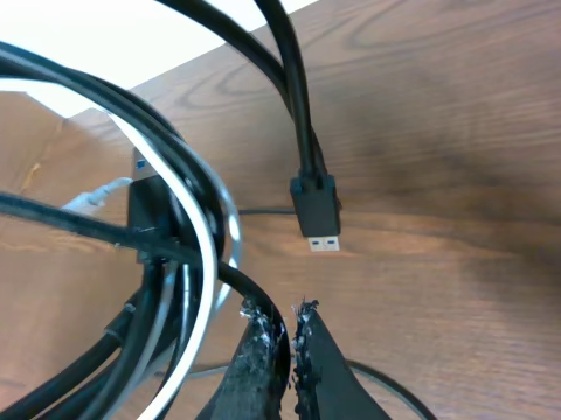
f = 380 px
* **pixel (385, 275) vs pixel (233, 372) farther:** pixel (385, 275)
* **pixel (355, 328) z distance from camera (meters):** 0.255
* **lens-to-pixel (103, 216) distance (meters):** 0.553
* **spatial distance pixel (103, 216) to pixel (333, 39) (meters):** 0.399
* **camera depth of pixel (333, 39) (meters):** 0.417
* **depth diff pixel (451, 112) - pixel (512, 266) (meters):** 0.070
